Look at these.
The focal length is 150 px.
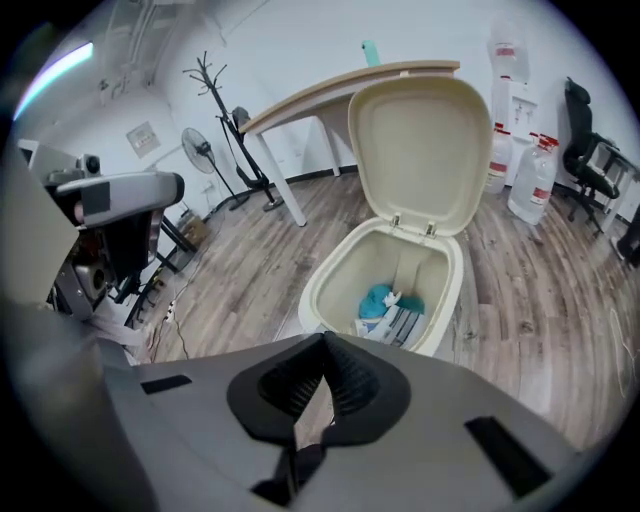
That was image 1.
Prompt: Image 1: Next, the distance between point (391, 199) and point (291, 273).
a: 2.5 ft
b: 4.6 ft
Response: a

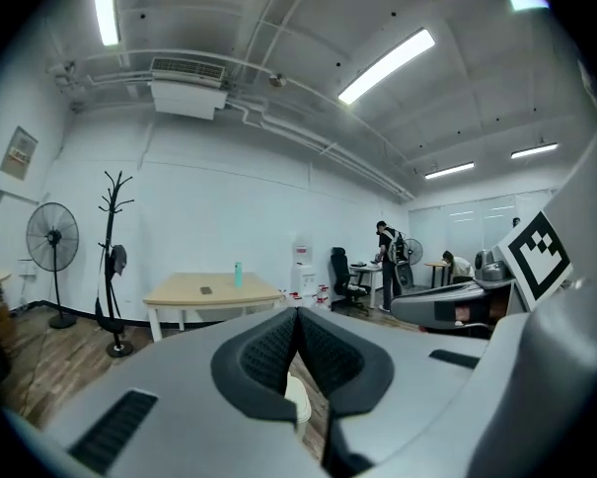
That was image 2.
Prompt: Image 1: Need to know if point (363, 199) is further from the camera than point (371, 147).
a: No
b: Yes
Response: b

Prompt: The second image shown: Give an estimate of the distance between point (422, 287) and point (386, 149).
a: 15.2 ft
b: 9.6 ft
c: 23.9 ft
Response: a

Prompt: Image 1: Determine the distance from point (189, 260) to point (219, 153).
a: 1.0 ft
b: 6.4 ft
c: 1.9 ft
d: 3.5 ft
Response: b

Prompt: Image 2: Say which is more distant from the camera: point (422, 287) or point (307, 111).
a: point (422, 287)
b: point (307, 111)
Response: a

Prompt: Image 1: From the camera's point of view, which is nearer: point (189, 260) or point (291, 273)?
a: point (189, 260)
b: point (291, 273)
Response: b

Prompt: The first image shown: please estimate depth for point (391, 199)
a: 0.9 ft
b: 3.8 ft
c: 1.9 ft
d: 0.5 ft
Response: a

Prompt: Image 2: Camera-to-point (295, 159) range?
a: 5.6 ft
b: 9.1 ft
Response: b

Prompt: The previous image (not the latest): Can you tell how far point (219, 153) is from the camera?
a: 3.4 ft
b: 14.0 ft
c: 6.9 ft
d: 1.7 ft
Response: c

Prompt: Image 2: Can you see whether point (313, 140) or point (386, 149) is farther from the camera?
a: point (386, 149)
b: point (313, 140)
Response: a

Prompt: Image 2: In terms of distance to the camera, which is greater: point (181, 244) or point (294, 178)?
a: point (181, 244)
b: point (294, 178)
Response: b

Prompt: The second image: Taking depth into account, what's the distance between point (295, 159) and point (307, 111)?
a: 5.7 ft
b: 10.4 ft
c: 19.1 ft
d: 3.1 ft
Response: d

